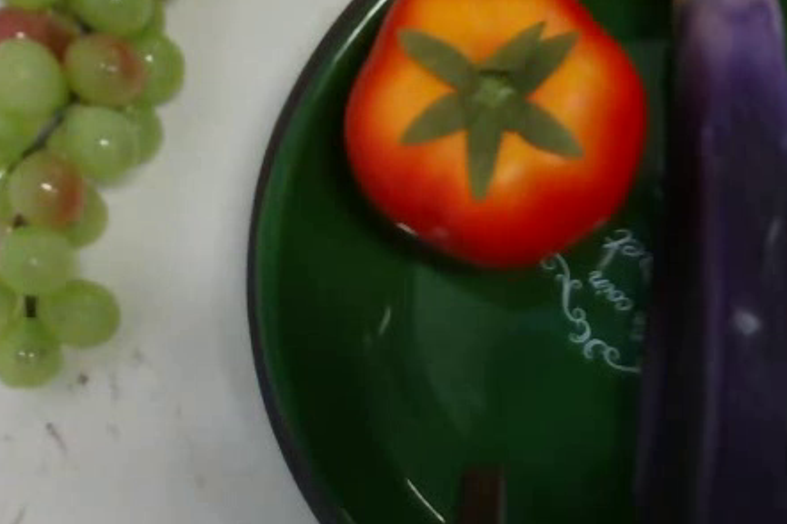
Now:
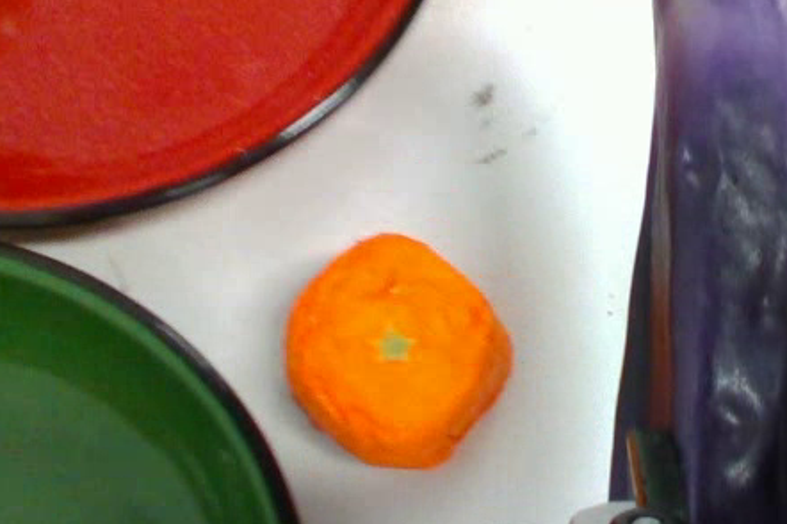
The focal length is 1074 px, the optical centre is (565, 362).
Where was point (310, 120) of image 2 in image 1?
out of view
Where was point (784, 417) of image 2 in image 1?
moved
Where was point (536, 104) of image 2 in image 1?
out of view
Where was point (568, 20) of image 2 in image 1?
out of view
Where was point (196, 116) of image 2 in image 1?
out of view
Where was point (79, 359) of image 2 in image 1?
out of view
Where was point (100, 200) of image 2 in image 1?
out of view
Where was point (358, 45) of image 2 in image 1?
out of view
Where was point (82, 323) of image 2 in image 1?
out of view
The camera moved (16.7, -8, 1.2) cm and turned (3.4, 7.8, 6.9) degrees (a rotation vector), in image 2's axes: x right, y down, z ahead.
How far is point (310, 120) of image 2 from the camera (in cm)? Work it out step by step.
Match in image 1: out of view, so can't triangulate
Depth ≈ 30.0 cm
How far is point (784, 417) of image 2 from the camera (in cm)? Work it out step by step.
Match in image 1: it moved, so can't triangulate
Depth ≈ 18.0 cm
